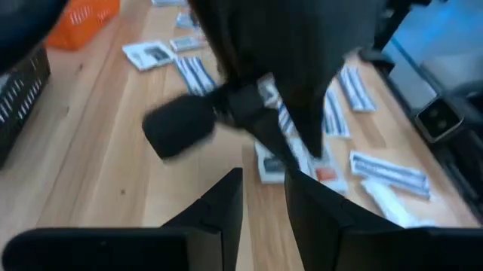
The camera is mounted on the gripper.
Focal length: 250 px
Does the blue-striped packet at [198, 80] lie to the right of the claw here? no
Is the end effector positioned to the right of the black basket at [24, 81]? yes
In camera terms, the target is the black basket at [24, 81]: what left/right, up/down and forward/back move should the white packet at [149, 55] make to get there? 0.072 m to the left, then 0.060 m down, then 0.109 m back
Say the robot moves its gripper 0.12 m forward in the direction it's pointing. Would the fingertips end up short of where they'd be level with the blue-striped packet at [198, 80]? yes
